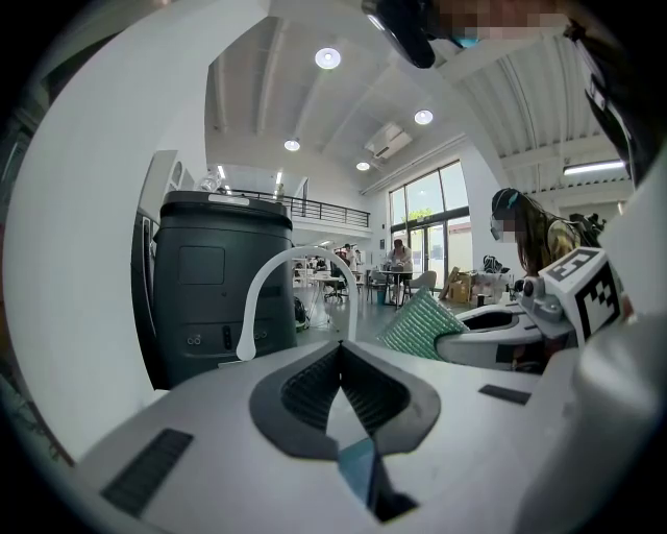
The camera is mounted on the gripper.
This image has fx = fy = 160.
Query: between the spot at [277, 131] and the spot at [478, 233] which is further from camera
Tell me briefly.
Result: The spot at [277, 131].
Query: What's the camera depth reading for the dark bin? Tell me briefly.
Result: Roughly 0.45 m.
